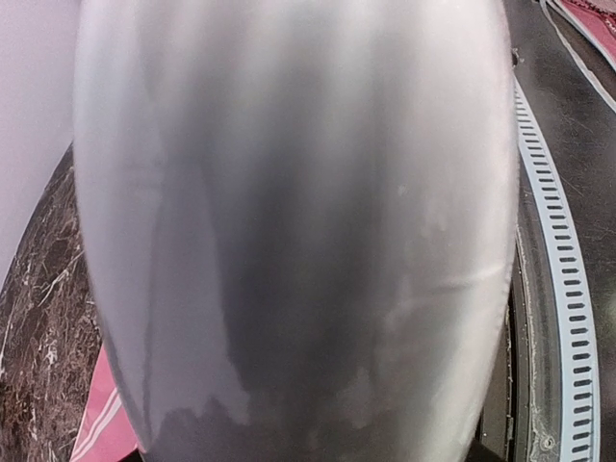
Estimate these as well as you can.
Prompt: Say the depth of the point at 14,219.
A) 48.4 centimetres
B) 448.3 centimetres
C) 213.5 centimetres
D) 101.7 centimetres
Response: A

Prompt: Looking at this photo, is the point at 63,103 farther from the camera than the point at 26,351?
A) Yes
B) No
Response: A

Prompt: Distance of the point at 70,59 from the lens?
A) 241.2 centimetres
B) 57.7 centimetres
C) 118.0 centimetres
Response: B

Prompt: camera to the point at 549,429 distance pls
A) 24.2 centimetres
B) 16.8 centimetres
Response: B

